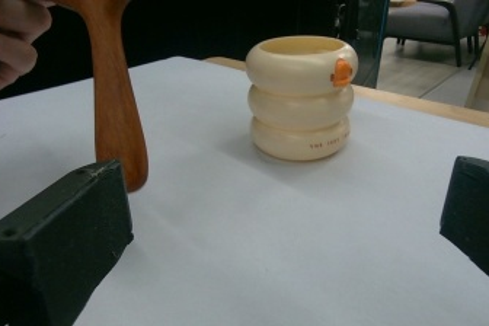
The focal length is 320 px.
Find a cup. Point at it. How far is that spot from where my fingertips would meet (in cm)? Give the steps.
Where the fingertips would meet: pixel (287, 192), depth ≈ 11.2 cm
Cup: pixel (300, 66), depth ≈ 25.3 cm
Ahead = object depth - fingertip depth = 25.3 - 11.2 = 14.1 cm
Right of the fingertips ≈ 2.1 cm
Down from the fingertips ≈ -9.3 cm
Straight-line distance = √(ahead² + right² + down²) = √(14.1² + 2.1² + (-9.3)²) = 17.0 cm
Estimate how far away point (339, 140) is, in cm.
30.2
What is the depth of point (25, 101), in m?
0.486
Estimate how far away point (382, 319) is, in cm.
17.3
